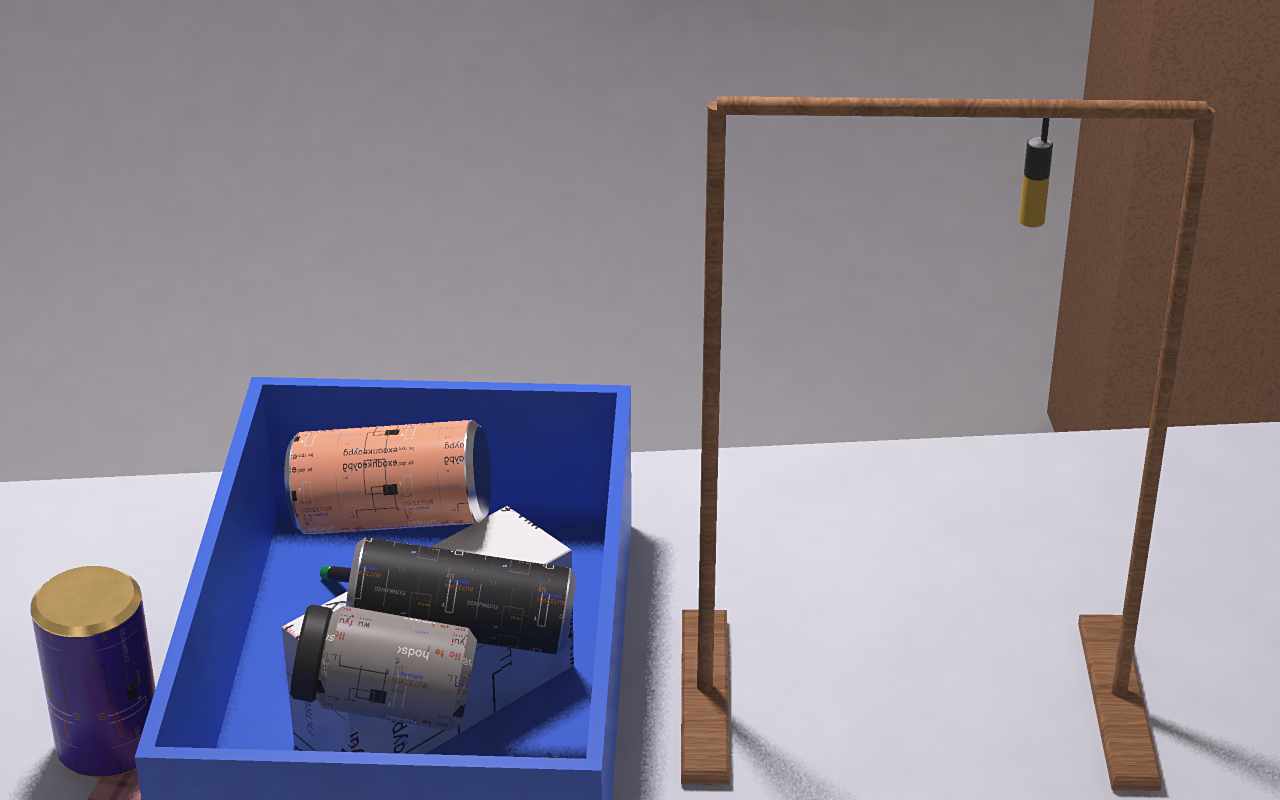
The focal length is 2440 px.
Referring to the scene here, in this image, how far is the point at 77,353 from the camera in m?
3.238

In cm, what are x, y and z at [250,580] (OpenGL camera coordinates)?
(-26.1, -12.1, -163.4)

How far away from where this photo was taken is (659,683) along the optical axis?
1589mm

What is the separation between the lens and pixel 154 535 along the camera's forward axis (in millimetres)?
1719

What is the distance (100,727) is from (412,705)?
0.221m

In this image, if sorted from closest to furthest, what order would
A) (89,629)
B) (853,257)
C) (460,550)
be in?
(89,629) → (460,550) → (853,257)

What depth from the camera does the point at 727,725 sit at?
1540mm

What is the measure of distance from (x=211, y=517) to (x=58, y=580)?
0.349 feet

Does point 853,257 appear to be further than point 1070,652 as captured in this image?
Yes

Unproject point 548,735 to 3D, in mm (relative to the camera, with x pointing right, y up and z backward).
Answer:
(-58, -212, -1543)

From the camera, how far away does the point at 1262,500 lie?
5.755 feet

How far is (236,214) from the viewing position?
3.541 metres

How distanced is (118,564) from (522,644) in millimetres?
371

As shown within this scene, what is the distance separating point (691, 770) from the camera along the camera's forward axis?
1.504 meters

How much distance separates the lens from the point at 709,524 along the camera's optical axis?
4.882 feet

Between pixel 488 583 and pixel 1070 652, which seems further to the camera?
pixel 1070 652

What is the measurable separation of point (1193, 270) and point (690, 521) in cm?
119.5
